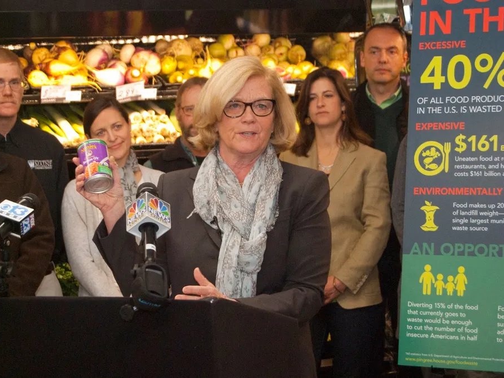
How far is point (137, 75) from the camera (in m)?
4.91
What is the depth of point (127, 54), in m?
5.05
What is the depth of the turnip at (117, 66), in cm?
498.0
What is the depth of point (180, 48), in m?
5.02
